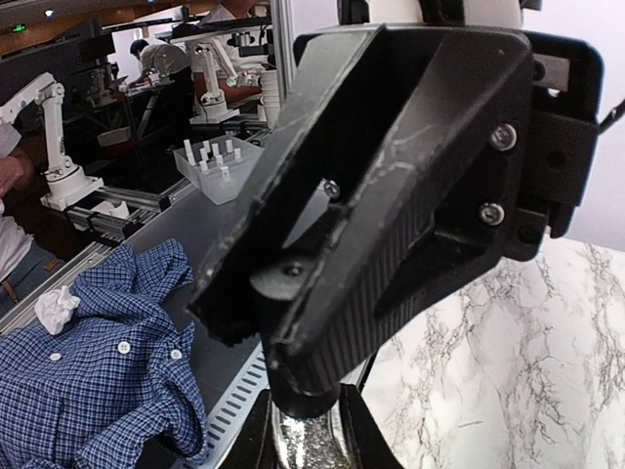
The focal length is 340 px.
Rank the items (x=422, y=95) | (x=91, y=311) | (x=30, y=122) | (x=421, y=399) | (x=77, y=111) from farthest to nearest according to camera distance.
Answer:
(x=77, y=111) > (x=30, y=122) > (x=91, y=311) > (x=421, y=399) > (x=422, y=95)

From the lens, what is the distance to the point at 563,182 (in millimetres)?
75

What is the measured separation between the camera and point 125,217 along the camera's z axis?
681 millimetres

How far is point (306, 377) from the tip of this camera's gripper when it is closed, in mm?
57

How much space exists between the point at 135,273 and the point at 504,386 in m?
0.524

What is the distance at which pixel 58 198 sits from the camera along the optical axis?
70.4cm

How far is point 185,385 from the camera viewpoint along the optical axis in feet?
0.886

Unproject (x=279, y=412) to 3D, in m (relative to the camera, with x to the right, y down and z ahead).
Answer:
(-0.006, 0.046, 0.077)

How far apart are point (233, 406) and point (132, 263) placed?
0.294 meters

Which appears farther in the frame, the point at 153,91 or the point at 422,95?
the point at 153,91

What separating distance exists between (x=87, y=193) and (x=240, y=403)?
2.347 feet

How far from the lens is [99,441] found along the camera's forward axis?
0.210 m

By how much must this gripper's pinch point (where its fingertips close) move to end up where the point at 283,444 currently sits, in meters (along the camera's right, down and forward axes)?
(-0.006, -0.004, -0.028)

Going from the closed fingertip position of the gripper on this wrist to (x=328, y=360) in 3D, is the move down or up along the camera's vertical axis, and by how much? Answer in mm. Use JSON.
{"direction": "up", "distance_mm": 33}

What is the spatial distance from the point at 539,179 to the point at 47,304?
0.482 meters

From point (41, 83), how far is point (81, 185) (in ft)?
0.938

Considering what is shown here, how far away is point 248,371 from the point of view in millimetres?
357

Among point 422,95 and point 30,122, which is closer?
point 422,95

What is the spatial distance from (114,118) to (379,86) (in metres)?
3.274

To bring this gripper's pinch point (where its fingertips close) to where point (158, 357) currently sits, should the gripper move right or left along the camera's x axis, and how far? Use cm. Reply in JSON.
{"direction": "left", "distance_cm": 15.0}

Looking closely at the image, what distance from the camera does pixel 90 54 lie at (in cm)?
240.3

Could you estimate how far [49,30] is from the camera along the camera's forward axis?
2.622 metres

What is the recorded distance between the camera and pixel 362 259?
46 millimetres

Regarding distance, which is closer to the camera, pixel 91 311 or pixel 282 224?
pixel 282 224

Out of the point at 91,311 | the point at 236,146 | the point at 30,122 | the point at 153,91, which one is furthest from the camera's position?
the point at 153,91

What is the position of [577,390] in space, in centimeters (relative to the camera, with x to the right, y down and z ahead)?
(31.9, 18.5, 27.2)

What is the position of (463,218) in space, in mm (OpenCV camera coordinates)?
(42, -4, 81)
